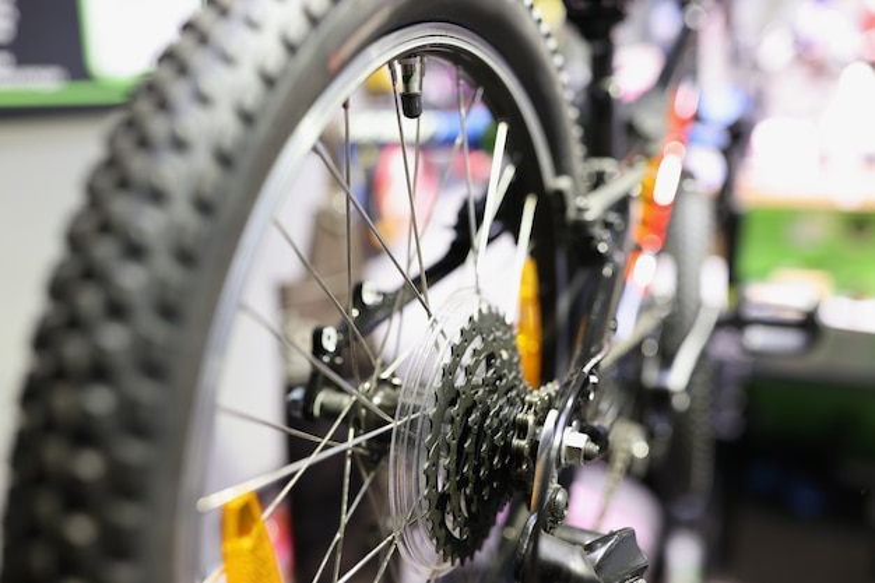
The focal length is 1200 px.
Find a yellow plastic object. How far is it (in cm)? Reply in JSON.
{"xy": [530, 325], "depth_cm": 86.5}
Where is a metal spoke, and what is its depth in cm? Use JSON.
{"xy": [410, 179], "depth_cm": 70.3}
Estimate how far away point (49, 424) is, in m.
0.50
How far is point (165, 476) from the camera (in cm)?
50.1
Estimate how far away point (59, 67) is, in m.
1.02
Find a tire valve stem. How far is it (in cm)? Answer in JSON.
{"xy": [411, 85], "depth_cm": 67.3}
